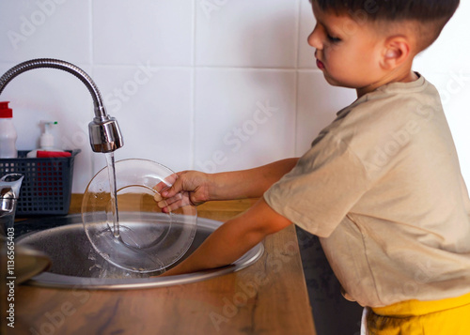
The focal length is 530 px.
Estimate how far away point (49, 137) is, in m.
1.221
